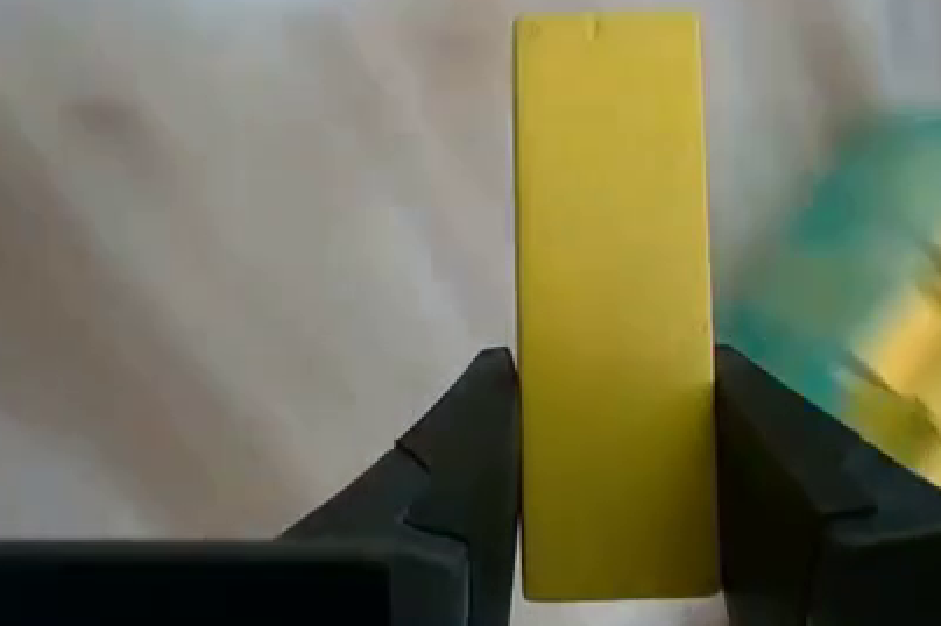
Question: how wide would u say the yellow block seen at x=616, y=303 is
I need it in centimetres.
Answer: Around 2.4 centimetres, I'd say.

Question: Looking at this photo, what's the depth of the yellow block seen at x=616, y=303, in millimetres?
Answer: The depth is 94 millimetres.

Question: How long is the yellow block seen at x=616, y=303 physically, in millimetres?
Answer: About 72 millimetres, I think.

